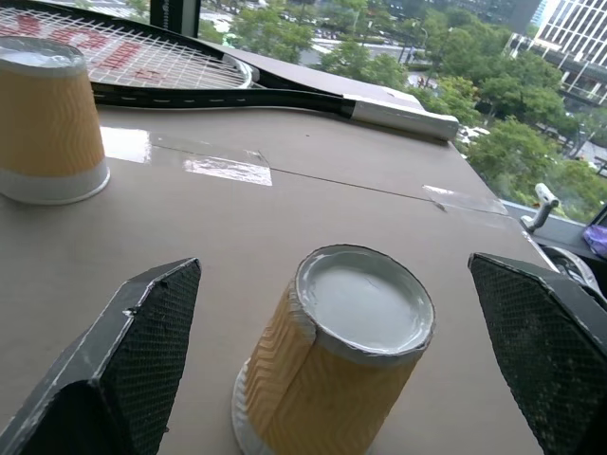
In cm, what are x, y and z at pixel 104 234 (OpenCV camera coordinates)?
(-12.0, 0.4, 23.1)

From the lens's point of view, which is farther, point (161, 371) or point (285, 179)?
point (285, 179)

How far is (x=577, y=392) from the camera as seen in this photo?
0.207ft

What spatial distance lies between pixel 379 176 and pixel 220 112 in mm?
190

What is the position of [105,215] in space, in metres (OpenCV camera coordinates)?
(-0.126, -0.008, 0.243)

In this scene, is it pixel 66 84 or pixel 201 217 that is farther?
pixel 201 217

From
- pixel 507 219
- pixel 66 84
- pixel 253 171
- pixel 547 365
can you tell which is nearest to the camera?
pixel 547 365

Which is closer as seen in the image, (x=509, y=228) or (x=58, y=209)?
(x=58, y=209)

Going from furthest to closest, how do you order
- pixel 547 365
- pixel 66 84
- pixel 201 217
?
pixel 201 217
pixel 66 84
pixel 547 365

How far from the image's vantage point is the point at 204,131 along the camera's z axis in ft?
1.222

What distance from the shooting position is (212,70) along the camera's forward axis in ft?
1.532

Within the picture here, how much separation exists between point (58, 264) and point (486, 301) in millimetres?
211

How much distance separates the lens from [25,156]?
21.5 centimetres

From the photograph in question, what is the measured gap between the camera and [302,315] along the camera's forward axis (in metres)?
0.124

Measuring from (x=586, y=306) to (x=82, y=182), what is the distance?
0.259m

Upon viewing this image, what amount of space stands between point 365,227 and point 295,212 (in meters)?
0.060

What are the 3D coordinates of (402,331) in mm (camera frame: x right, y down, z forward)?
(36, 36, 129)

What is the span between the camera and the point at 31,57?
198mm

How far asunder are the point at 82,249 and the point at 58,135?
67 millimetres

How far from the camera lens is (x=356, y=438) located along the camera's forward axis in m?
0.140

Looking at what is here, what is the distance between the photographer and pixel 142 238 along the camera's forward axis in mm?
237

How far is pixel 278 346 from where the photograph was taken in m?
0.137

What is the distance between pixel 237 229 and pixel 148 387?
7.96 inches
